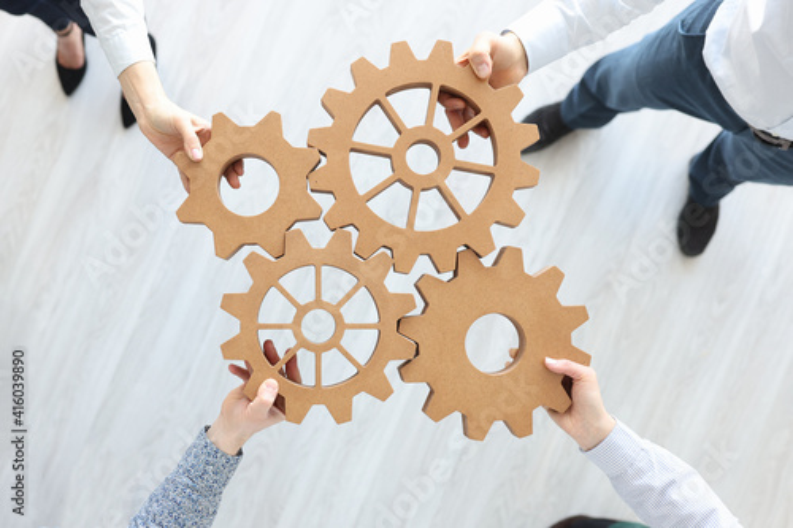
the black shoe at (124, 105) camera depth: 6.7 ft
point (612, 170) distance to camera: 7.0 ft
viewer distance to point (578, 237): 6.9 ft
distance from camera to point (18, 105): 6.7 ft
